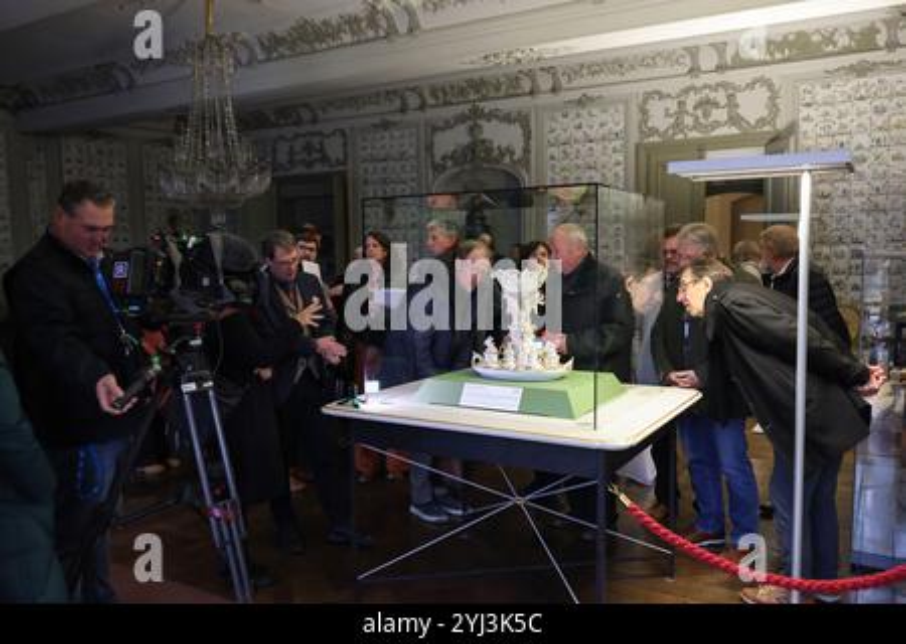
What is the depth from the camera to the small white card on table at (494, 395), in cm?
302.0
